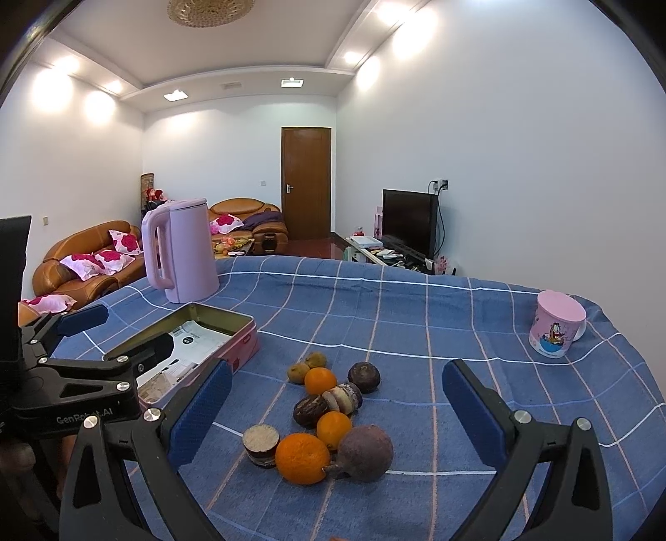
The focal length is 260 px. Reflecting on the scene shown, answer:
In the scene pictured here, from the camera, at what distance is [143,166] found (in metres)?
3.200

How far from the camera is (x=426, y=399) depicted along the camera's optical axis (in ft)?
0.865

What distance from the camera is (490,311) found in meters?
0.412

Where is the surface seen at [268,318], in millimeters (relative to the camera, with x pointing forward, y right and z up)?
(442, -120, -56)

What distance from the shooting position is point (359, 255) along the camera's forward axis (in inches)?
91.02

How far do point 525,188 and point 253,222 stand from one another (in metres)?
3.285

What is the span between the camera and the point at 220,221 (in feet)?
10.698

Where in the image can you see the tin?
(232, 333)

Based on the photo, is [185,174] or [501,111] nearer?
[501,111]

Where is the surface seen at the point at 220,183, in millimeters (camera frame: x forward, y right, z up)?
(3765, -1951, 1739)

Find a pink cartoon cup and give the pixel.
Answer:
[555, 325]

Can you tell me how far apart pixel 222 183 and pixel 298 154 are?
1.395 m

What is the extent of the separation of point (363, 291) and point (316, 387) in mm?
254

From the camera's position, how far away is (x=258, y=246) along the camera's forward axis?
3154mm

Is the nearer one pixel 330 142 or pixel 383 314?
pixel 383 314

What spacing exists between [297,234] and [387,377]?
4.354 metres

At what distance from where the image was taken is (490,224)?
123.0 centimetres

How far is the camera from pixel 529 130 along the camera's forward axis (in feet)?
2.638

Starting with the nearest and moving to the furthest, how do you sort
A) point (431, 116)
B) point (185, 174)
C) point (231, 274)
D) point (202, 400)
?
point (202, 400)
point (231, 274)
point (431, 116)
point (185, 174)
